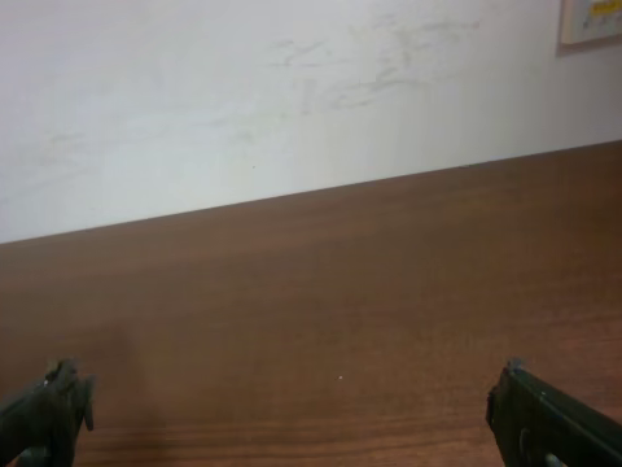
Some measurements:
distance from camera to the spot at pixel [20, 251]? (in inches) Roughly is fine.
25 inches
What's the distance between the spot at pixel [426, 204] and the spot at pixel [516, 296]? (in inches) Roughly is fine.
8 inches
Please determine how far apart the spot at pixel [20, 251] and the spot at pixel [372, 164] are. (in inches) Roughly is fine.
22 inches
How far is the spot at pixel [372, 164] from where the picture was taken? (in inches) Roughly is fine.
24 inches
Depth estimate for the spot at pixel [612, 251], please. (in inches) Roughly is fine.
16 inches
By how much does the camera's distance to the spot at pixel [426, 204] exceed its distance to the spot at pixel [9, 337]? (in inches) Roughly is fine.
4 inches
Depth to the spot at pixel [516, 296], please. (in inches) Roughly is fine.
14 inches
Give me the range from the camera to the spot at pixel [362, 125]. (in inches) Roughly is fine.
23 inches
